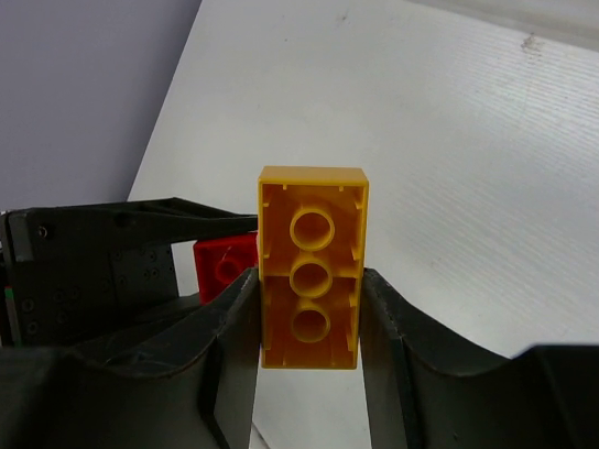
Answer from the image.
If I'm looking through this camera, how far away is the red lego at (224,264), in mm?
Somewhere near 218mm.
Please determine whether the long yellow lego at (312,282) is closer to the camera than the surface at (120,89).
yes
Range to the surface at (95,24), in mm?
Close to 604mm.
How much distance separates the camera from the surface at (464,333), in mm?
Depth: 322mm.
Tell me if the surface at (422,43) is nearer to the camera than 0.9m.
yes
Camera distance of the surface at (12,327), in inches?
The surface at (12,327) sits about 7.5in away.
